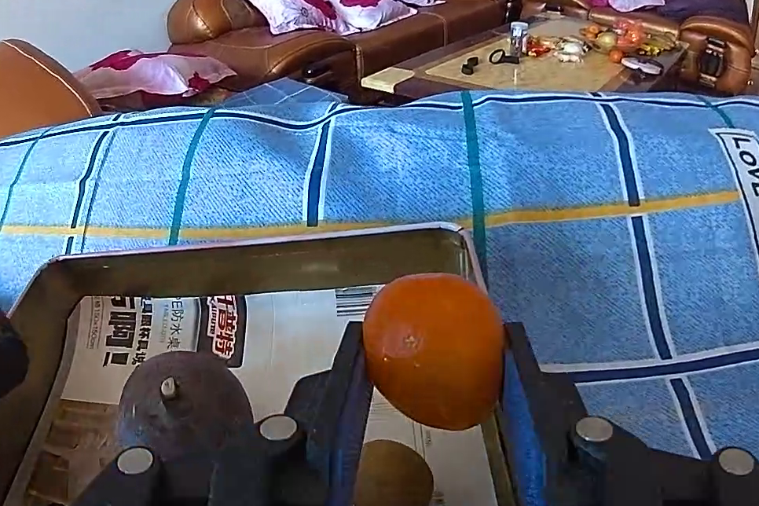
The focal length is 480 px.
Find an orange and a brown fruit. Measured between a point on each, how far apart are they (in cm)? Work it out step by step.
Orange: pixel (431, 328), depth ≈ 10.3 cm
Brown fruit: pixel (392, 480), depth ≈ 12.7 cm
Gap across the image ≈ 5.6 cm
Depth gap = 12.7 − 10.3 = 2.4 cm
Distance = √(gap across the image² + depth gap²) = √(5.6² + 2.4²) = 6.1 cm
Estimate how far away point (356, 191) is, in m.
0.233
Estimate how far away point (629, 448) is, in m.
0.069
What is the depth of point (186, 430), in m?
0.119
